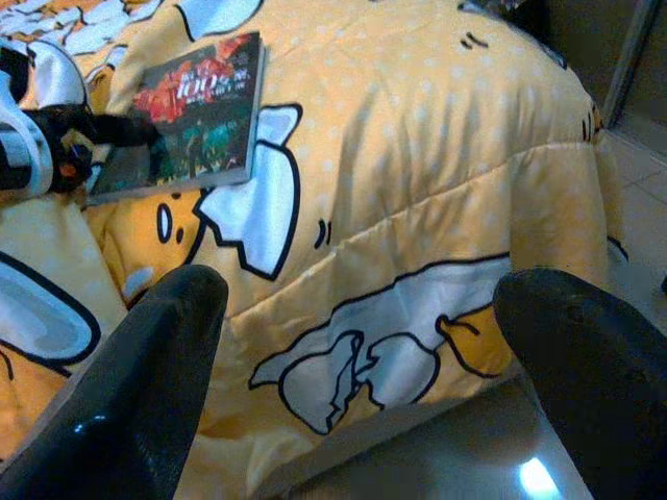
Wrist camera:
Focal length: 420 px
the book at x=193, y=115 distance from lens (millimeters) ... 394
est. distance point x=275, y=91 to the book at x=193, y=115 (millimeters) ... 80
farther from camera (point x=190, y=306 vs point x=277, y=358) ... point x=277, y=358
